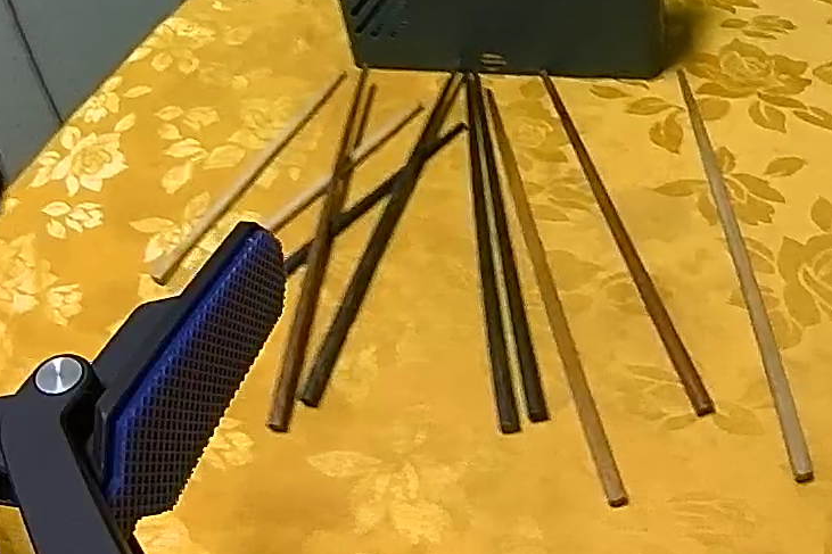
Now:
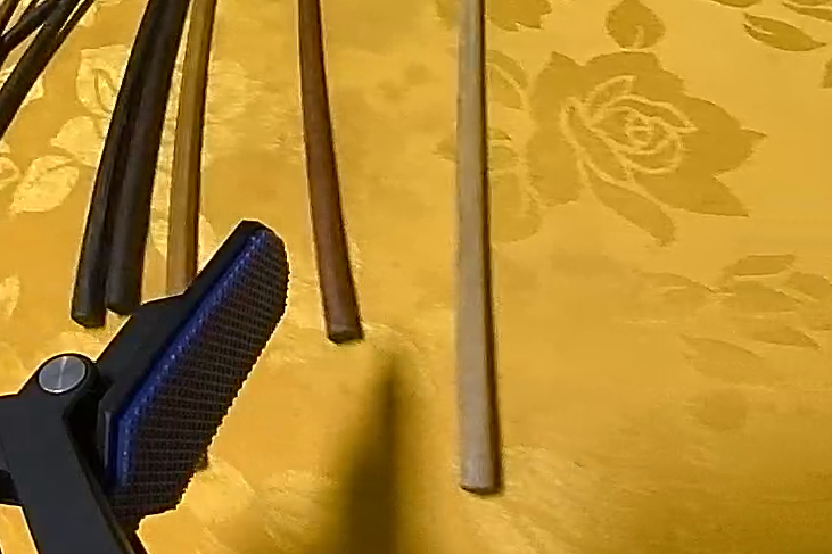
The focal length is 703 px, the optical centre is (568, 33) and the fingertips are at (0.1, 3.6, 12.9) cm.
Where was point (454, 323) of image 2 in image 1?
[771, 394]
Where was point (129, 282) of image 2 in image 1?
[540, 398]
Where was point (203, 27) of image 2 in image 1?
[529, 225]
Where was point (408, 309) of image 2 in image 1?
[741, 391]
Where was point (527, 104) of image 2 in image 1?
[777, 269]
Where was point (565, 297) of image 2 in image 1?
[826, 373]
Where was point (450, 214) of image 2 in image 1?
[750, 336]
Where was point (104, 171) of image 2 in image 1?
[491, 327]
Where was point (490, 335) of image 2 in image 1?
[791, 398]
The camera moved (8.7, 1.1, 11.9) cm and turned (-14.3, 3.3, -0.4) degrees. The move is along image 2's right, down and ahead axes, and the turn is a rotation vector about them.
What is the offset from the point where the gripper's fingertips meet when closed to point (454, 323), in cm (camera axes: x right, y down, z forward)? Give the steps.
Same point in image 1: (771, 394)
Lens distortion: too large to triangulate
Estimated depth ≈ 14.7 cm
Right of the camera ≈ -2.6 cm
Down from the camera ≈ 6.5 cm
Offset = (right, down, depth) - fingertips = (-2.6, 6.5, 14.7) - (0.1, 3.6, 12.9) = (-2.7, 2.9, 1.8) cm
Would closing now pinch that exact spot? no
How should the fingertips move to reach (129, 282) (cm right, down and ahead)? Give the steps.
Same point in image 1: (540, 398)
Lens distortion: too large to triangulate
Estimated depth ≈ 14.6 cm
Right of the camera ≈ -11.3 cm
Down from the camera ≈ 6.4 cm
Offset = (right, down, depth) - fingertips = (-11.3, 6.4, 14.6) - (0.1, 3.6, 12.9) = (-11.4, 2.8, 1.7) cm
Would closing now pinch that exact spot? no
